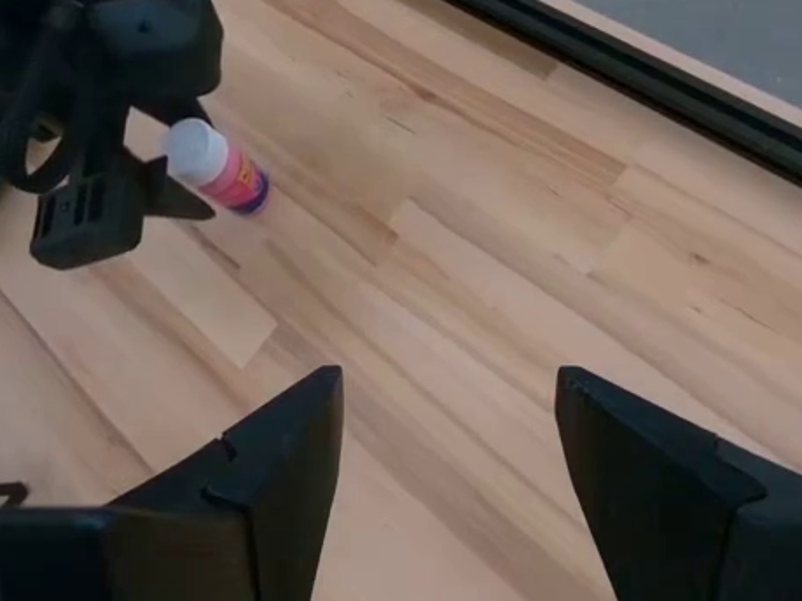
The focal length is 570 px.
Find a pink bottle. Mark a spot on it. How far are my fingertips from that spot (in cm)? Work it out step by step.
Where the fingertips would meet: at (458, 386), depth ≈ 10.9 cm
Pink bottle: at (210, 165), depth ≈ 35.7 cm
Ahead = object depth - fingertip depth = 35.7 - 10.9 = 24.8 cm
Right of the fingertips ≈ -13.2 cm
Down from the fingertips ≈ -9.7 cm
Straight-line distance = √(ahead² + right² + down²) = √(24.8² + (-13.2)² + (-9.7)²) = 29.7 cm
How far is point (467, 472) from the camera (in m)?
0.333
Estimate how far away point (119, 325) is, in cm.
42.6
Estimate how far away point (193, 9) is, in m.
0.248
